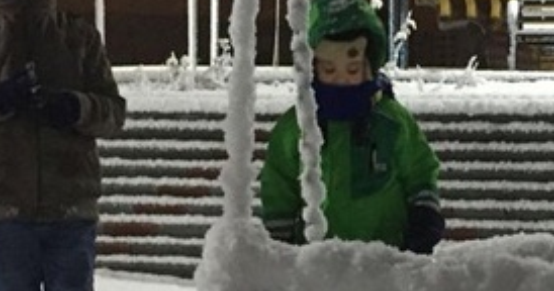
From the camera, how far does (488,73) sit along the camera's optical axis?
992cm

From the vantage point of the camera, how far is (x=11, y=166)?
3.51 meters

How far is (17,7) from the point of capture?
3603mm

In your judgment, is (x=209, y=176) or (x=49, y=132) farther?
(x=209, y=176)

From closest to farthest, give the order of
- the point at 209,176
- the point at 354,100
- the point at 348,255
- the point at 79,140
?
the point at 348,255, the point at 354,100, the point at 79,140, the point at 209,176

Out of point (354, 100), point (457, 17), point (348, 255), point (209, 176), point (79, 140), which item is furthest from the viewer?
point (457, 17)

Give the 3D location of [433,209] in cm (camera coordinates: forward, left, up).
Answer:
(305, -46, -19)

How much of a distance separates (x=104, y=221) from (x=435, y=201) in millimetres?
4756

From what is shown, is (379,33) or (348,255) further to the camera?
(379,33)

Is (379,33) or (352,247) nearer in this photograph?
(352,247)

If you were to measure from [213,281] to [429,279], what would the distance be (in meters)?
0.46

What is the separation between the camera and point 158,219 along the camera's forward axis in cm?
743

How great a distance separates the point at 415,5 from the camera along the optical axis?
1202 cm

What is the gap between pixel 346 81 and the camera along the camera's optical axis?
120 inches

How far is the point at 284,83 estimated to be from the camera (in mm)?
8963

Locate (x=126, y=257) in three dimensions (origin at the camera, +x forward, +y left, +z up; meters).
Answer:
(7.43, 1.02, -0.76)

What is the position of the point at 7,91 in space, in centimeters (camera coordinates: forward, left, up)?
(342, 84, 17)

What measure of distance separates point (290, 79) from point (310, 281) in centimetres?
731

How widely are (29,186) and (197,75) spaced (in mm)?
5211

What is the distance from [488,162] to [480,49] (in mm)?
5902

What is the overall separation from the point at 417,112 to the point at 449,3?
5.25 meters

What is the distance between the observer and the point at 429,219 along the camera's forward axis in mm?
3037

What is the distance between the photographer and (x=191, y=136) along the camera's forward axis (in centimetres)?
764
